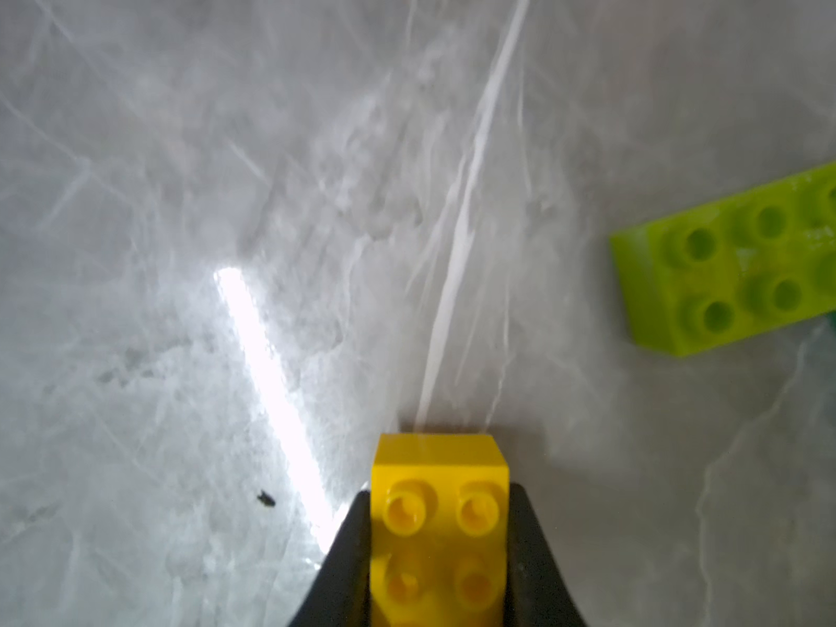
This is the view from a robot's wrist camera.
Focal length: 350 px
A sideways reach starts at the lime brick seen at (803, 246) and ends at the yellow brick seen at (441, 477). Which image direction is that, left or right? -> left
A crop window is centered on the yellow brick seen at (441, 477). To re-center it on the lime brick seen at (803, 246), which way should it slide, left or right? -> right
